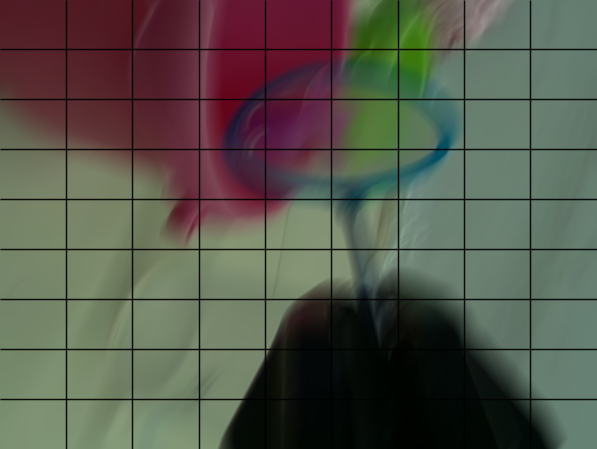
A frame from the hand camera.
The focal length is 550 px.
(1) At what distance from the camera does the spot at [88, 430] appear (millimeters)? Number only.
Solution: 300
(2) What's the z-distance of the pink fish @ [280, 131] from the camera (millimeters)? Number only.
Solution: 170
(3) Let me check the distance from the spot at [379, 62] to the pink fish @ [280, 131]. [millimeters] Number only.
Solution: 150
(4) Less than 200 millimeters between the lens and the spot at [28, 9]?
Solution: Yep.
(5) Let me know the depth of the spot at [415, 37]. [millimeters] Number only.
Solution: 335
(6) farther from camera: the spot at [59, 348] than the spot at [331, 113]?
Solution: Yep.
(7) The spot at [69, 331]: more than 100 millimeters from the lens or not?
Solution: Yep.
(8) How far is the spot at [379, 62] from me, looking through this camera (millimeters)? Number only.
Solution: 299
